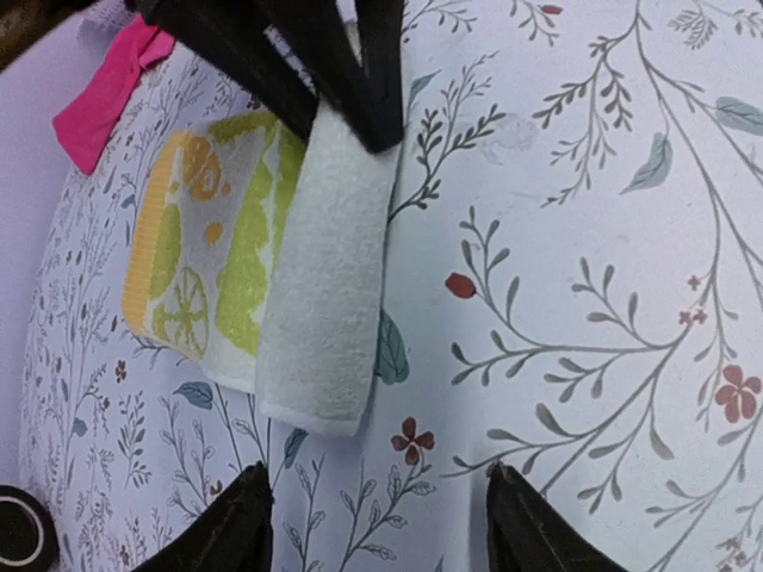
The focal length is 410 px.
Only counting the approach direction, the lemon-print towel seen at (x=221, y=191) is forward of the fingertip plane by 12.4 centimeters.
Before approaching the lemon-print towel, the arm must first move 7.8 centimeters to the left and 4.7 centimeters up.
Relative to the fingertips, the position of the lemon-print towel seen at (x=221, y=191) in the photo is higher.
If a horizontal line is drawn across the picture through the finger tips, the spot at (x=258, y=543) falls below it.
